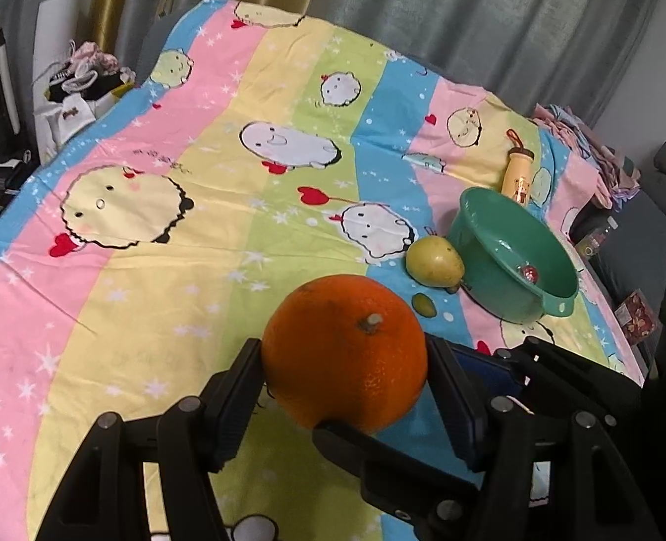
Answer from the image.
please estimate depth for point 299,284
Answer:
276mm
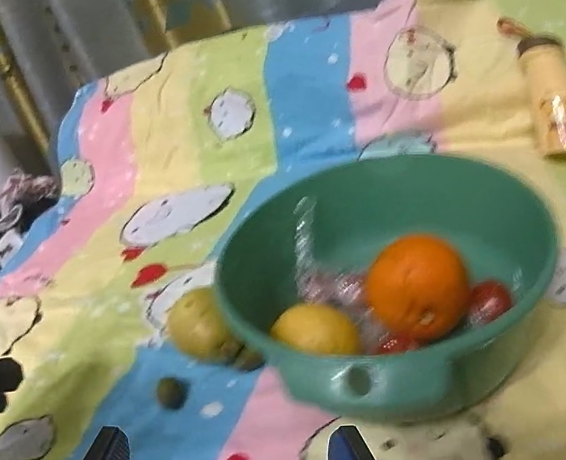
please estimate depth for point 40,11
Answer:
949mm
